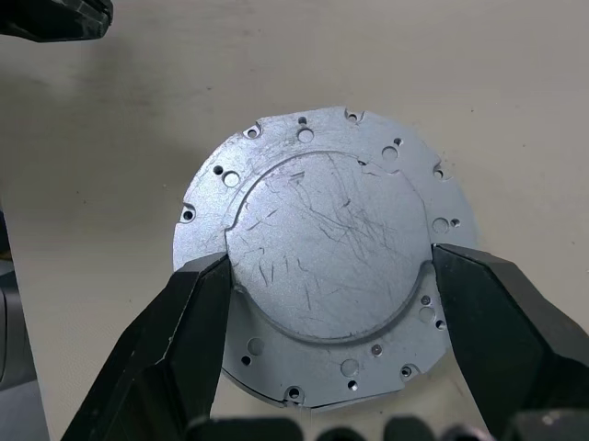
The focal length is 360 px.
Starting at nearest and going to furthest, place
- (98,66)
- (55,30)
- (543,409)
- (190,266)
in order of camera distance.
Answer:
(543,409), (190,266), (55,30), (98,66)

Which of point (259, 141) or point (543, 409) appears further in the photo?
point (259, 141)

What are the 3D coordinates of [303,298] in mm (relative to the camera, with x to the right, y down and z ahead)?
(4, 21, 97)

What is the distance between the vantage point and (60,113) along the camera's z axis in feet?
0.468

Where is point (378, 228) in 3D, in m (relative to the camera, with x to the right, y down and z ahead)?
(0.025, 0.002, 0.101)

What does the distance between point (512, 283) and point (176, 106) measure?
0.131 m

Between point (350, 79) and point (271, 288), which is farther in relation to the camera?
point (350, 79)

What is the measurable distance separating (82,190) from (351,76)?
0.383 feet

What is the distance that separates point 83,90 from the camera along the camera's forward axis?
14.5 cm

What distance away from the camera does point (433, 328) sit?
9.9cm

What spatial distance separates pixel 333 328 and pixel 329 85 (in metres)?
0.102

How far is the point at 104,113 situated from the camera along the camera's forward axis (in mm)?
144

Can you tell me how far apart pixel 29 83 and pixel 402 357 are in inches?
6.70

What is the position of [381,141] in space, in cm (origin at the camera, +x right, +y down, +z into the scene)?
(2.7, -2.4, 10.8)

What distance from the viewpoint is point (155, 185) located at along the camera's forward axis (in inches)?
5.44

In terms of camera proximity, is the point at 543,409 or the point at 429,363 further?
the point at 429,363

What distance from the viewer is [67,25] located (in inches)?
4.06

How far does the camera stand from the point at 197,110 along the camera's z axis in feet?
0.481

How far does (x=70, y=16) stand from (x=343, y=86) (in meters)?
0.099

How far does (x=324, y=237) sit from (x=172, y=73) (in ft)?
0.331

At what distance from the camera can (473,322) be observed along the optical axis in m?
0.080

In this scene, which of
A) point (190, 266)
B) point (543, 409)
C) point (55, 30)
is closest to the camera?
point (543, 409)

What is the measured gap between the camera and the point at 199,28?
0.509 ft
